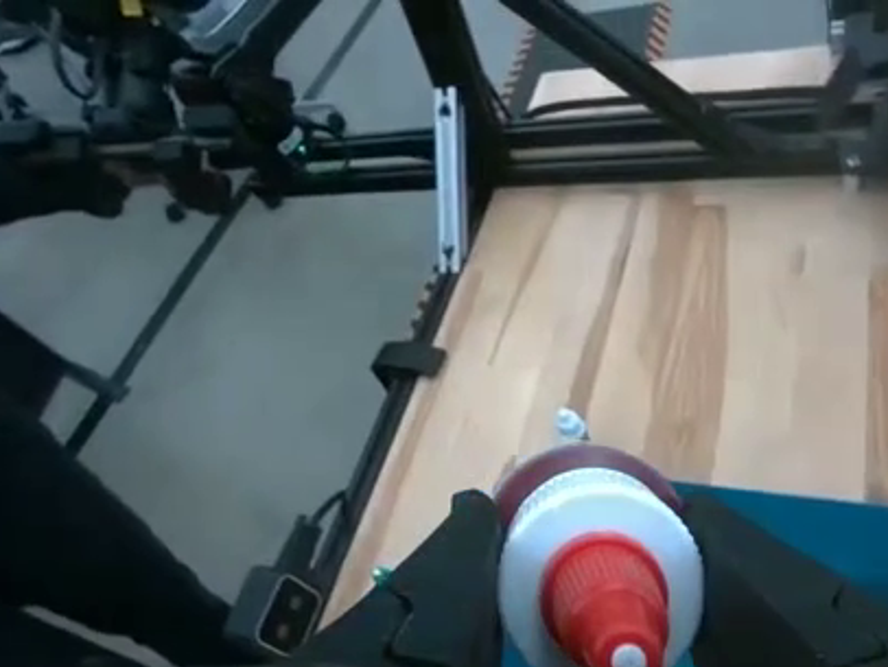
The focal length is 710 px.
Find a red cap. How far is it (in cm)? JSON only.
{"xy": [602, 578], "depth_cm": 8.0}
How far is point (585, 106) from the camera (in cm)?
68.4
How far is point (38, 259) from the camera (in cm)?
254.8
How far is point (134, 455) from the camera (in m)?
1.84
